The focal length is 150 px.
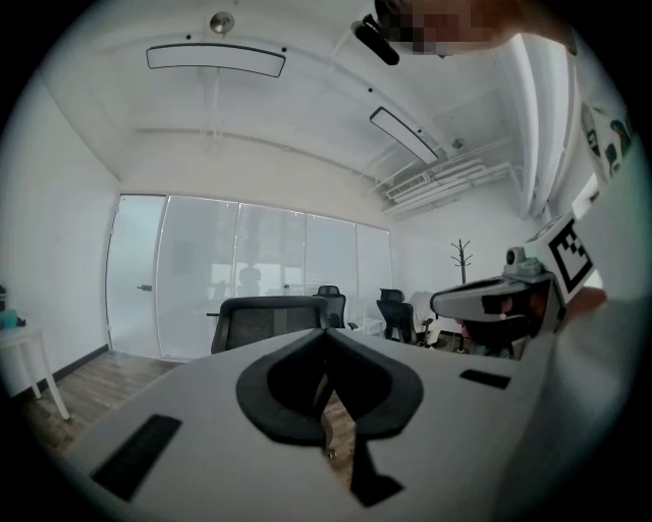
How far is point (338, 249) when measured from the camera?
2.880 meters

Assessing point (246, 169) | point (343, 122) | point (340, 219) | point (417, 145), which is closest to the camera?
point (417, 145)

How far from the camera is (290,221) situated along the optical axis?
251.1 cm

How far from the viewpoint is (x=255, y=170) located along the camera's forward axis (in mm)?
2281

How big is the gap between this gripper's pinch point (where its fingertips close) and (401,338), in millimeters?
2161

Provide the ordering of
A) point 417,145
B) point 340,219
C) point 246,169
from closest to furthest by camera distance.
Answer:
1. point 417,145
2. point 246,169
3. point 340,219

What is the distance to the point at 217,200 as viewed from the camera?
198.7 cm

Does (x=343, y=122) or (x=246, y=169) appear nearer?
(x=343, y=122)

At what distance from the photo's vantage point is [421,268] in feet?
10.229

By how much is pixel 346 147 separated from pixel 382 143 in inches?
24.63

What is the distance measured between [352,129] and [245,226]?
2268 millimetres

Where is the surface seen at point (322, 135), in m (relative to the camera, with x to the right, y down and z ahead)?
(-0.043, -2.015, 2.106)

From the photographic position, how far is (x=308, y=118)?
5.875 feet

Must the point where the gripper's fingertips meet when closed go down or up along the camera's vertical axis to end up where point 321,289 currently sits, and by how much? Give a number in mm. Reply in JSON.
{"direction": "down", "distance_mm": 401}

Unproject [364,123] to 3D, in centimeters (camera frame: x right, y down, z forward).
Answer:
(59.1, -204.0, 184.3)

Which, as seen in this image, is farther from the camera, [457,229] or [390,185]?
[390,185]

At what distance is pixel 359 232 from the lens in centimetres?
317.4

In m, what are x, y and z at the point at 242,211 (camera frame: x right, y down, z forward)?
(-1.270, -0.730, 2.160)

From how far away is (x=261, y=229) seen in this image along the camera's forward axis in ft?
7.439

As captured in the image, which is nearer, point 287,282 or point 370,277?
point 287,282

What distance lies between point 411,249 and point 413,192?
1322 mm

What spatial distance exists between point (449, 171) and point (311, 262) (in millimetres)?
3061

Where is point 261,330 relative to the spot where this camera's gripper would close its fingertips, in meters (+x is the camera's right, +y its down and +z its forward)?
(-0.166, 0.126, 0.234)

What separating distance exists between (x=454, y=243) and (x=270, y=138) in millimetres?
3908

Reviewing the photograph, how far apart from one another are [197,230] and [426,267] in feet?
14.019

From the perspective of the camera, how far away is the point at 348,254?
2971 mm

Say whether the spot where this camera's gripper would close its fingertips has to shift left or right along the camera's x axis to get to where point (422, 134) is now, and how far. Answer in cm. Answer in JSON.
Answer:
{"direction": "right", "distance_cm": 153.8}
